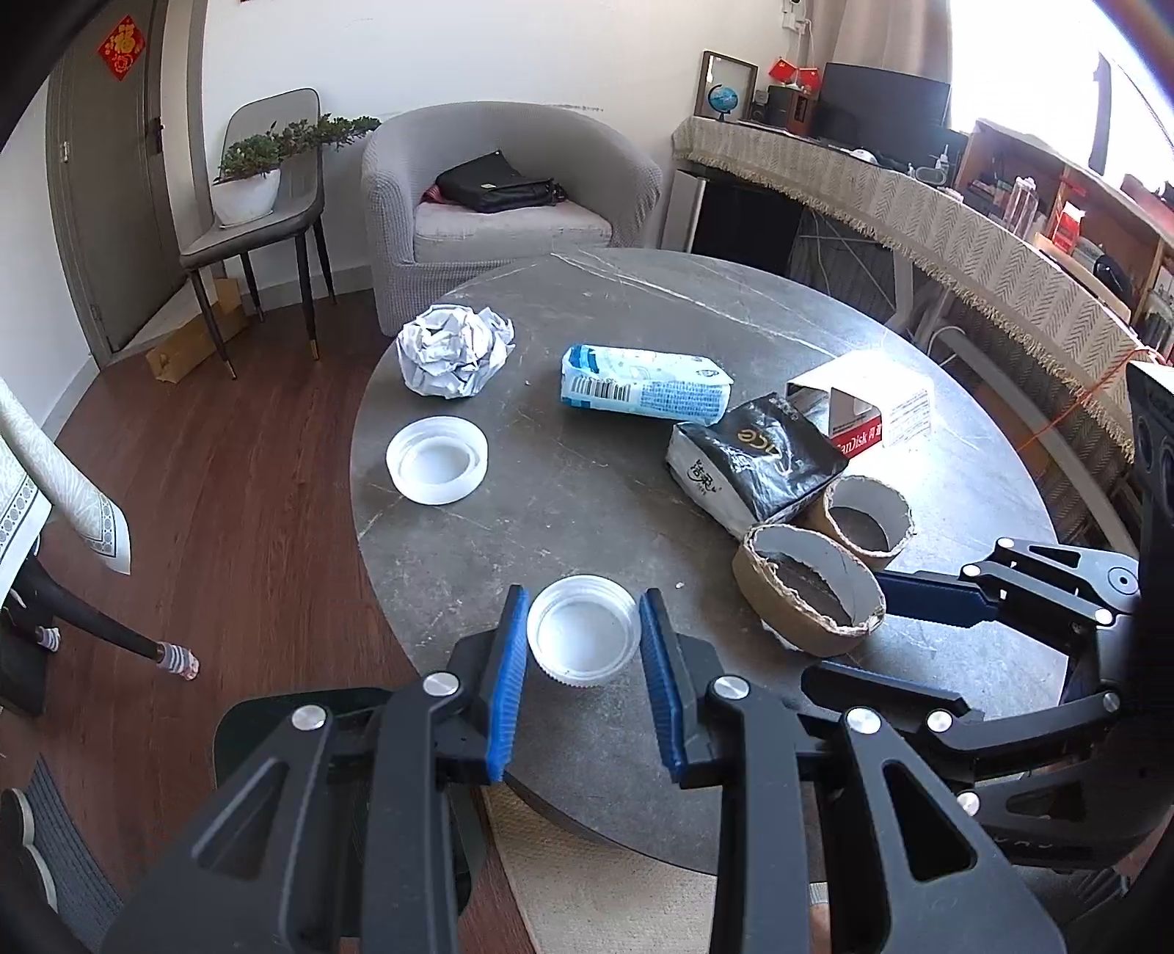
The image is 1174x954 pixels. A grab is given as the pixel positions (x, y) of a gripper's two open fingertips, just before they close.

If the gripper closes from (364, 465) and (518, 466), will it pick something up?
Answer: Yes

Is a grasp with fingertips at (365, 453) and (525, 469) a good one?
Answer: Yes

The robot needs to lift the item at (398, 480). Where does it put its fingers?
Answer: [[365, 479], [511, 450]]

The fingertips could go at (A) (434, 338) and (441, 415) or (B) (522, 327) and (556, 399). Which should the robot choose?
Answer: A

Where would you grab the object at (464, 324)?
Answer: [[388, 373], [526, 357]]

